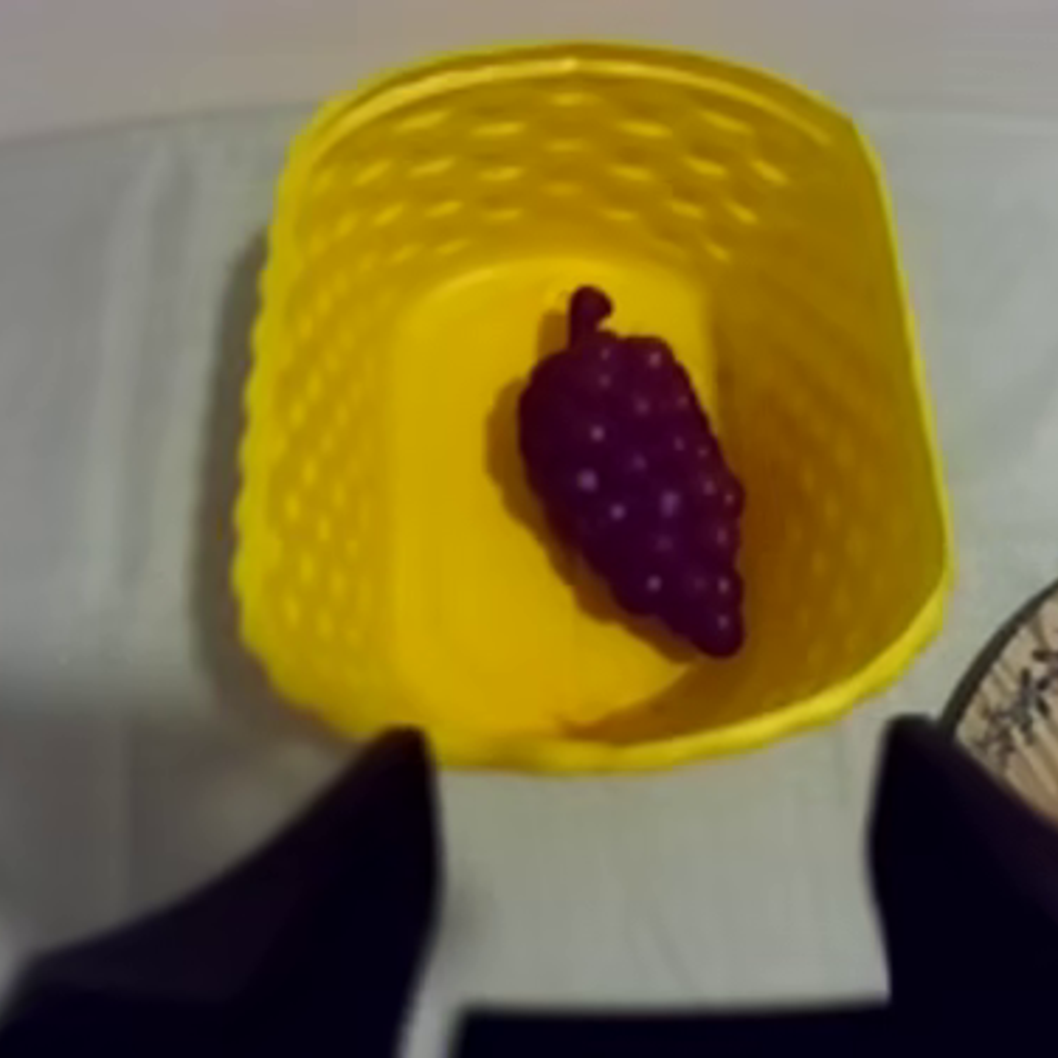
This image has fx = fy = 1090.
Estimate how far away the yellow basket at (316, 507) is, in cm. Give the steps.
Actual size ≈ 19.3 cm
Edges: (243, 408), (929, 408)
Apparent size = 929 - 243 = 686 px
Depth = focal length · actual size / apparent size = 1090 · 19.3 / 686 = 30.7 cm
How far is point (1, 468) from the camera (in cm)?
38.8
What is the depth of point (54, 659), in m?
0.36
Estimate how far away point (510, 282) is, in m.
0.43
